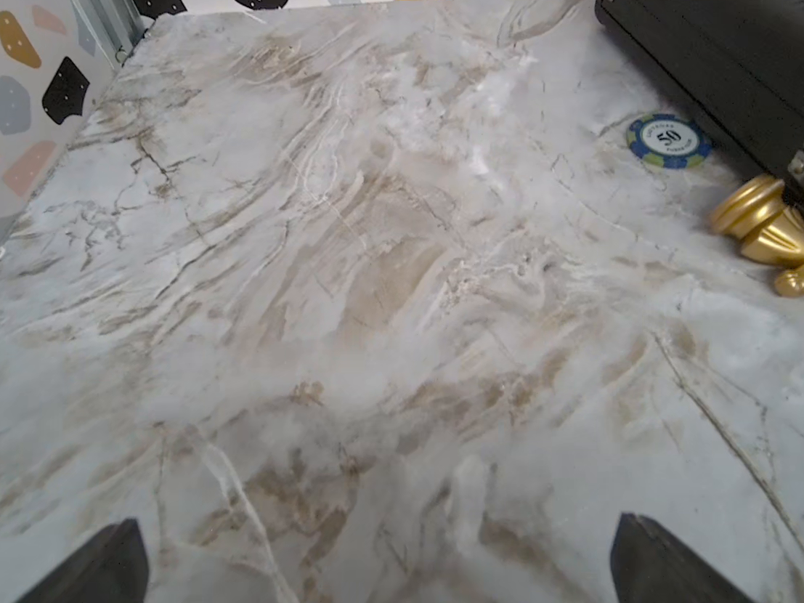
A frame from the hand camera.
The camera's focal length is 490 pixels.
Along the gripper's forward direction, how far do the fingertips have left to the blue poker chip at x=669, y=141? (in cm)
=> 20.4 centimetres.
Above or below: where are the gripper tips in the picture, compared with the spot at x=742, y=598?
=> Above.
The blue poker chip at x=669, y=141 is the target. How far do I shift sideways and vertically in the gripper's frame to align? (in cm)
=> Right: 15.8 centimetres / up: 2.6 centimetres.
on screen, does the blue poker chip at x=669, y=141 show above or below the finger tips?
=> Above.
